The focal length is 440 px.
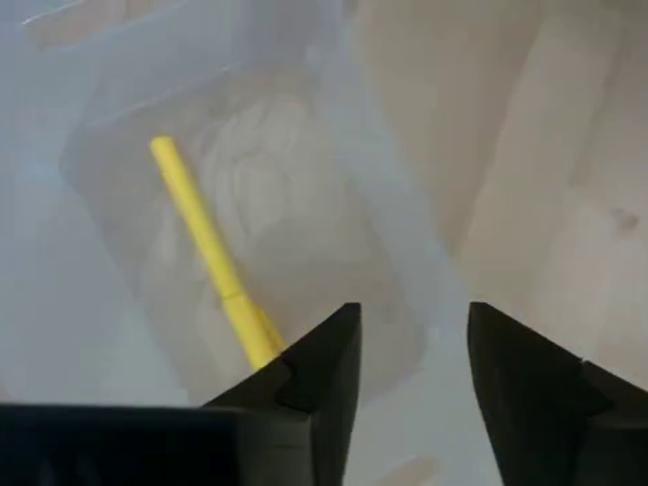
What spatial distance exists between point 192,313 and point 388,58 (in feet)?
0.507

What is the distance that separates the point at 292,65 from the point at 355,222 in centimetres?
8.0

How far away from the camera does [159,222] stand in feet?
0.683

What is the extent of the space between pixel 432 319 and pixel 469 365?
32mm

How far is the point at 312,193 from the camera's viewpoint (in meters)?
0.211

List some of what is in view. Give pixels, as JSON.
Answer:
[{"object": "clear tub", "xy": [145, 161]}]

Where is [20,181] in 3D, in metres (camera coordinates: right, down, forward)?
(-0.131, -0.027, 0.201)

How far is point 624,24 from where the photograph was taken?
225mm

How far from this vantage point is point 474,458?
0.227 meters

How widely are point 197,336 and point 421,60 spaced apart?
0.567ft

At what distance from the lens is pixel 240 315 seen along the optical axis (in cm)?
21.3

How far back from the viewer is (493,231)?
0.221m

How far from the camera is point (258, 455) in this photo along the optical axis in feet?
0.155

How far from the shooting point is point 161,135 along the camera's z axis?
0.205 m

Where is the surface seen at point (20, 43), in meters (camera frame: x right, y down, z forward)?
(-0.134, -0.089, 0.207)

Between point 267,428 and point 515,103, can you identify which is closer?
point 267,428

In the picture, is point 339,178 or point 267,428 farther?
point 339,178
